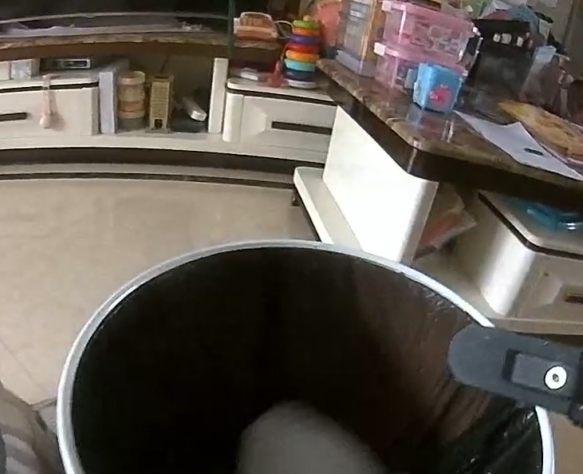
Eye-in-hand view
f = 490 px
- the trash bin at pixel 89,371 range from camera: 0.168 m
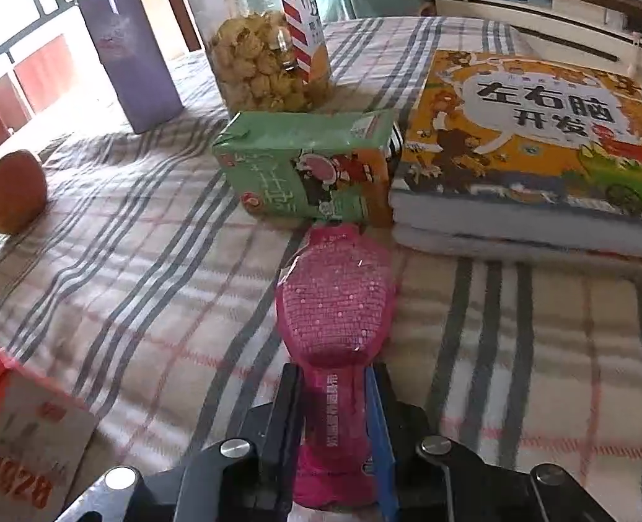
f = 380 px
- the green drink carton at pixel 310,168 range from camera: 0.163 m
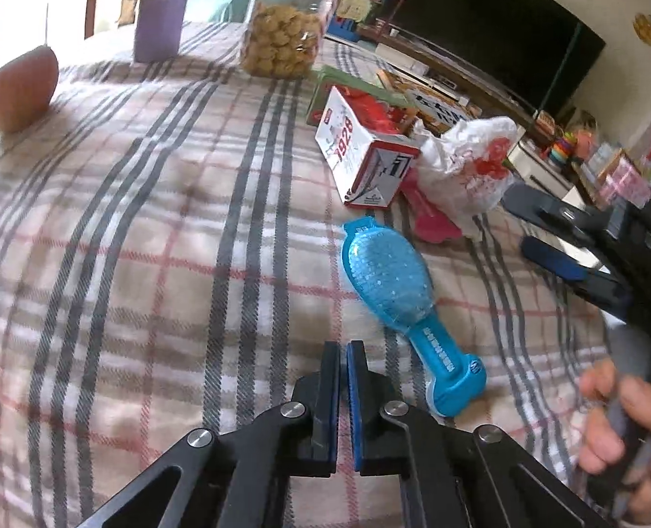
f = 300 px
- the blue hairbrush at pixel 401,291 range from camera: 0.131 m
